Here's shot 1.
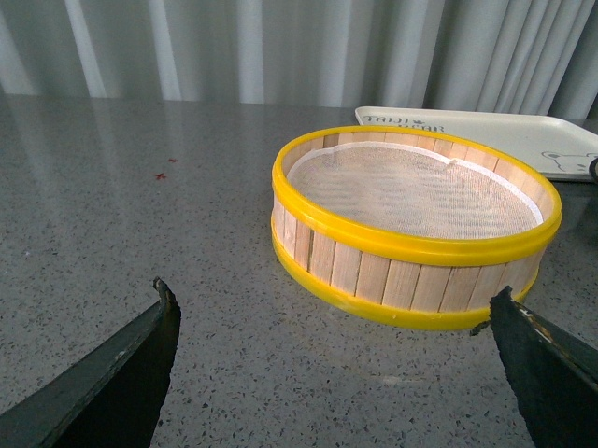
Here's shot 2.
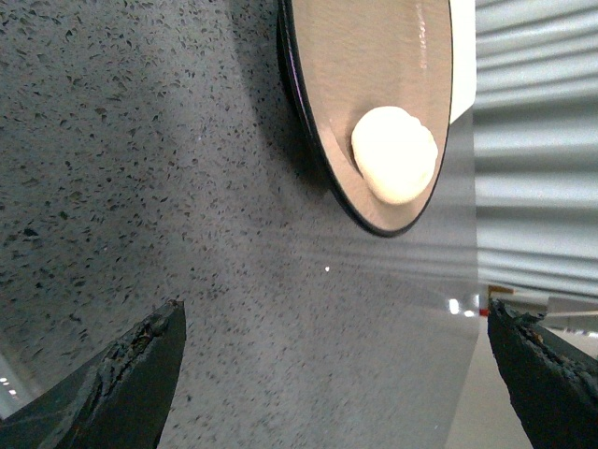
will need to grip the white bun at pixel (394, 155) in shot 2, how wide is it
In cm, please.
5.4 cm
